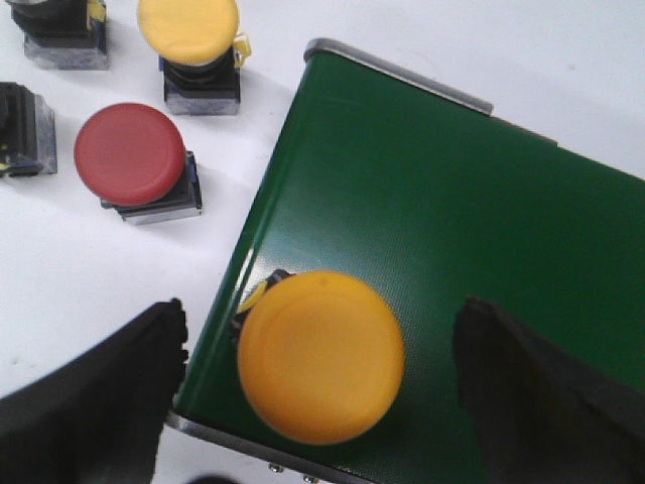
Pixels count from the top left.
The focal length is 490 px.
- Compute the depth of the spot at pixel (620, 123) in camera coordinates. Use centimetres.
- 30.0 centimetres
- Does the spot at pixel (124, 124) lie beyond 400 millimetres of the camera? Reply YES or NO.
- NO
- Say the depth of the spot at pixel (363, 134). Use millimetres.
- 200 millimetres
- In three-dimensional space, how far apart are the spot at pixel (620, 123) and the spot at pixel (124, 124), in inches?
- 11.0 inches
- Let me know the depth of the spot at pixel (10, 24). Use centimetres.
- 25.8 centimetres
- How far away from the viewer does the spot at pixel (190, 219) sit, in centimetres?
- 25.5 centimetres
